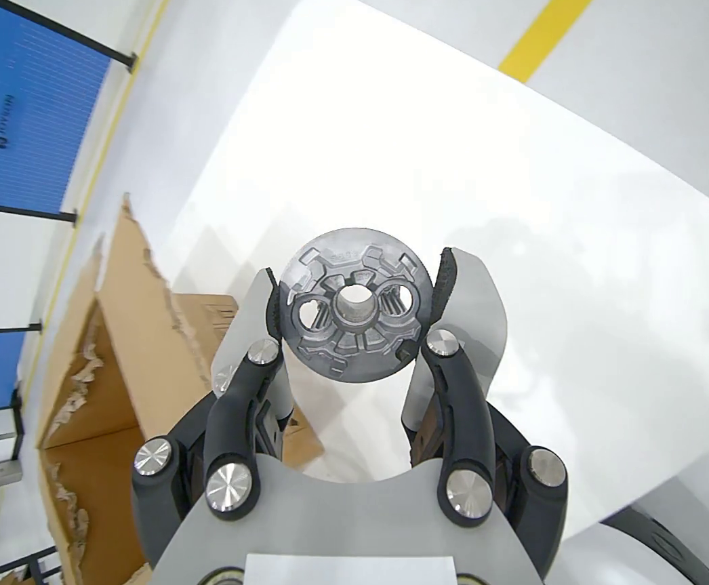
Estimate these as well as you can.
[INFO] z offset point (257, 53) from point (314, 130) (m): 1.025
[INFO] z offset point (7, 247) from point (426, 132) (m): 2.208
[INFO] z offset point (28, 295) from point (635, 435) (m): 2.709
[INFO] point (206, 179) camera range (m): 0.499
